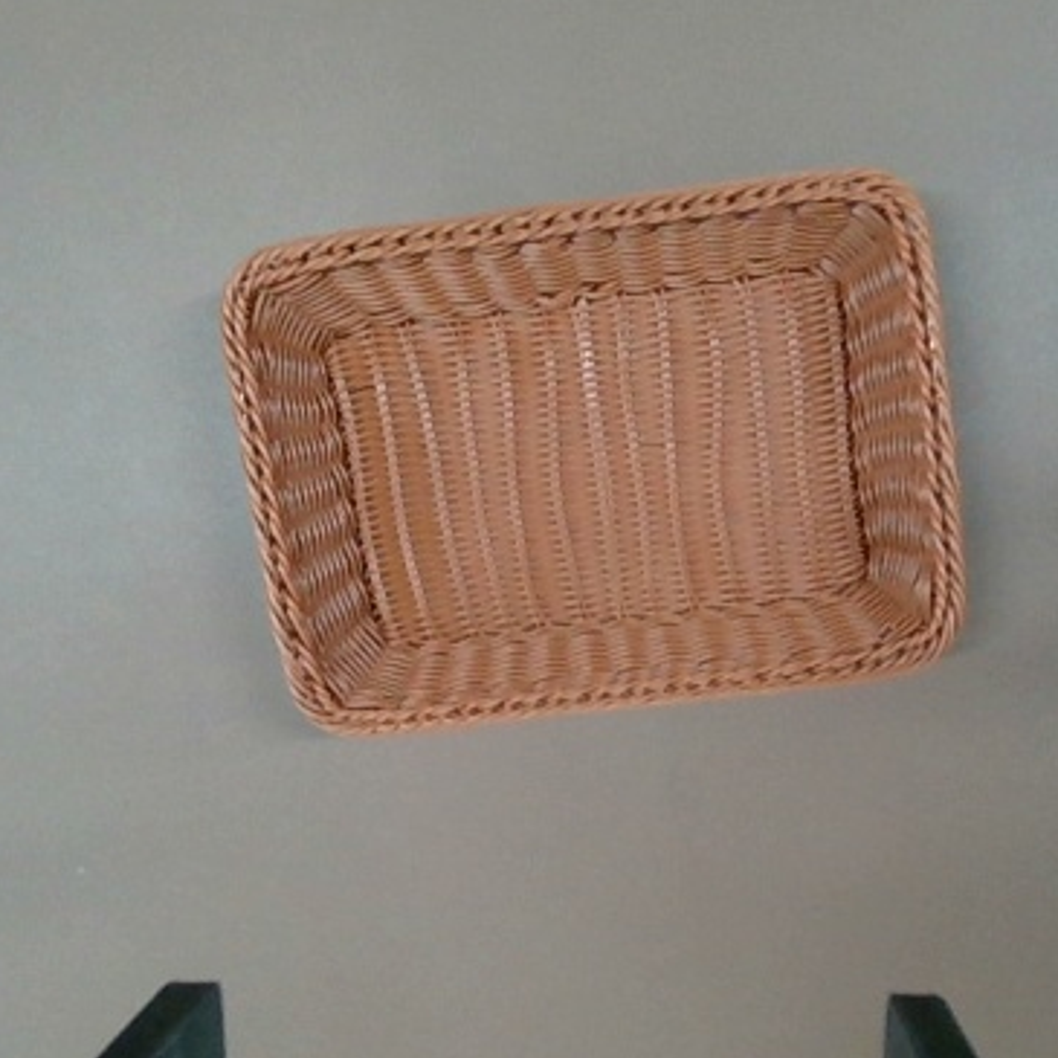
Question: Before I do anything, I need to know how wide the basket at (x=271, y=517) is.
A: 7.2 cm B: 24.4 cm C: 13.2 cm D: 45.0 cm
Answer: B: 24.4 cm

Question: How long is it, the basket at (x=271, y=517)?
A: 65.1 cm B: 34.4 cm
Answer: B: 34.4 cm

